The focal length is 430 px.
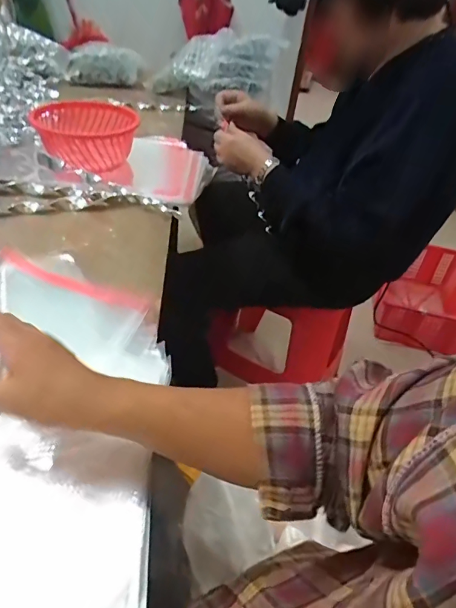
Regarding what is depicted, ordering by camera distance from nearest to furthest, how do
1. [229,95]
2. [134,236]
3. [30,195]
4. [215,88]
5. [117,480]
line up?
[117,480] < [134,236] < [30,195] < [229,95] < [215,88]

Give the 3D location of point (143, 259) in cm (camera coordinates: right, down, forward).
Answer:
(-11.7, -6.1, 59.0)

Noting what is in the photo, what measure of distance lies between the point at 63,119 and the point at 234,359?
0.70 metres

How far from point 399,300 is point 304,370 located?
0.97 meters

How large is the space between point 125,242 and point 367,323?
4.250 ft

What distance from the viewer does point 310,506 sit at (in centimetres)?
30.8

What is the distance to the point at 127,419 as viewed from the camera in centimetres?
31.0

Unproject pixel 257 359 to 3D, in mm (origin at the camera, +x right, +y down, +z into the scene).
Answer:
(106, 202, 1548)

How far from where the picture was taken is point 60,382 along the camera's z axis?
1.015ft

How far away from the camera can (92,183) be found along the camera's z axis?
0.73 metres

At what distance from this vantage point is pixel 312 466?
1.014 ft

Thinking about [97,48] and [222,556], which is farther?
[97,48]

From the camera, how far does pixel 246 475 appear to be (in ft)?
1.11

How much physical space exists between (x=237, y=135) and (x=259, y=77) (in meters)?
0.55

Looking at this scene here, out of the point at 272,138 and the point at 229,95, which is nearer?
the point at 229,95

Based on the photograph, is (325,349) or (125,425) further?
(325,349)

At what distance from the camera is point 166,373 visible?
0.42 m

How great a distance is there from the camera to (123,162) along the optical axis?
799 millimetres

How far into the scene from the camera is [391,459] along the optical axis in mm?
253

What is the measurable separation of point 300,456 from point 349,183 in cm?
83.5

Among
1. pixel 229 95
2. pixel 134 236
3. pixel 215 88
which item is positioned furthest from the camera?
pixel 215 88

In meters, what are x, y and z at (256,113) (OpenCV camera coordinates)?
(0.059, -0.399, 0.895)

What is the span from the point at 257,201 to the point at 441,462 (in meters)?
0.76
